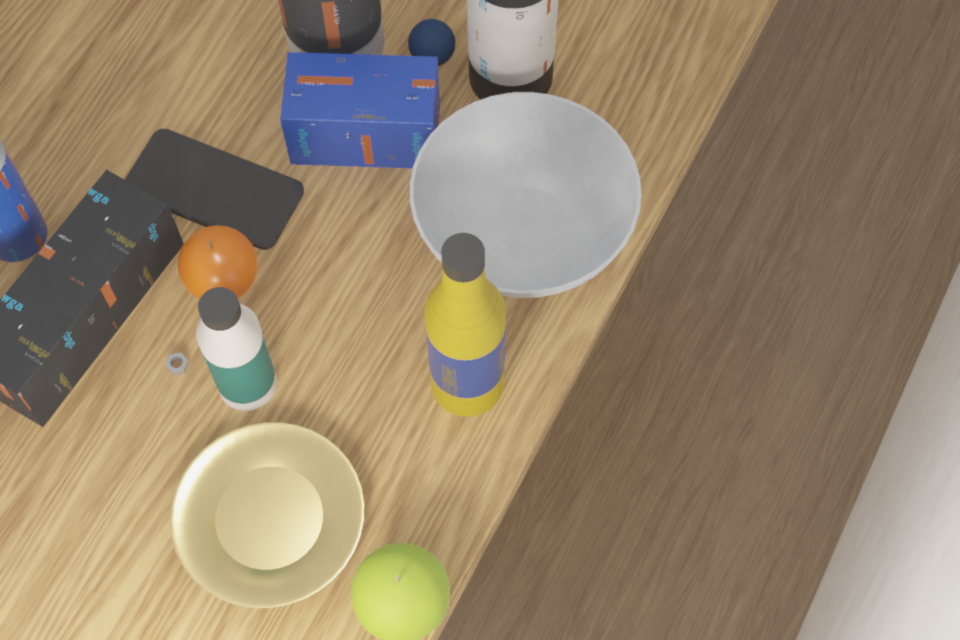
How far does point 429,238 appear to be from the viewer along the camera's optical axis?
124.2 cm

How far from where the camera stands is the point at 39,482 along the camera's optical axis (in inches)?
47.49

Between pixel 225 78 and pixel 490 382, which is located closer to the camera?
pixel 490 382

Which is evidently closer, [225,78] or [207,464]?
[207,464]

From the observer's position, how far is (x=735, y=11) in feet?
4.580

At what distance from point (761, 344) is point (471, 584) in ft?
1.629

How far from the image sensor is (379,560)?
1.113 m

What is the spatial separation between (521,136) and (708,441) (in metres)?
0.740

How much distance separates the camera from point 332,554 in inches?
45.95

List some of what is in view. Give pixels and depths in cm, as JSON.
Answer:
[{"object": "box", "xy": [358, 108], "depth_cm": 126.6}, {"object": "bottle", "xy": [235, 350], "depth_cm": 113.3}]

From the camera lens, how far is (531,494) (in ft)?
6.226

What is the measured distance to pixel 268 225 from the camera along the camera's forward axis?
129.4cm

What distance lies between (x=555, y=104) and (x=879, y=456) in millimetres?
792

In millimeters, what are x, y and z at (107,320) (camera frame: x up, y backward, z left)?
(0, -1235, 304)

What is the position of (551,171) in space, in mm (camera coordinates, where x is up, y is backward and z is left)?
(129, -1312, -62)

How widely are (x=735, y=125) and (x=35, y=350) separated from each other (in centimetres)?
122.0

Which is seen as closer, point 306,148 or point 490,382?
point 490,382

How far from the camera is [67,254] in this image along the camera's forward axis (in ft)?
3.971
